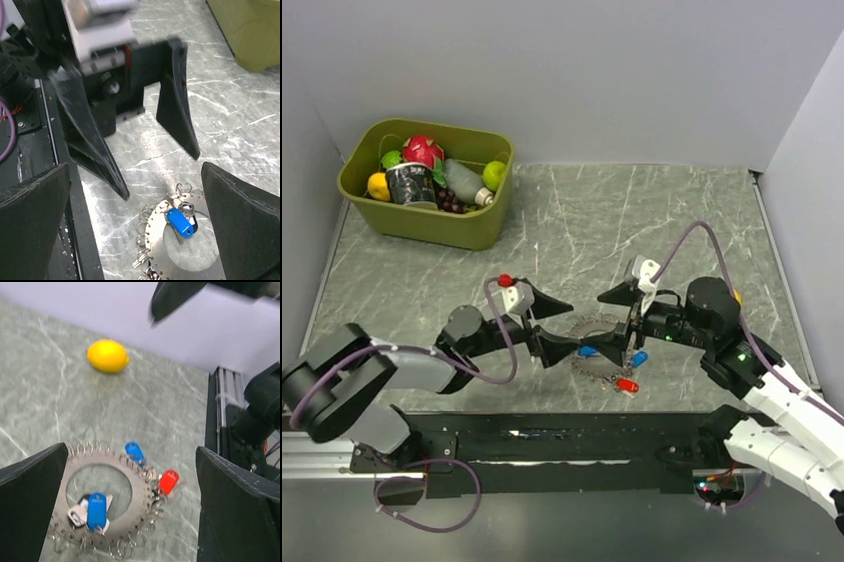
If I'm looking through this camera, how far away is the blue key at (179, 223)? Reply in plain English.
Relative to the camera, the blue key at (179, 223) sits at a depth of 34.9 centimetres.
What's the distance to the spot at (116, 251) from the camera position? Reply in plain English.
From the lens, the spot at (116, 251) is about 34.8 centimetres away.
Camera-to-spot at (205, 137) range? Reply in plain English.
The distance from the camera to the spot at (205, 137) comes out to 43.1 centimetres.
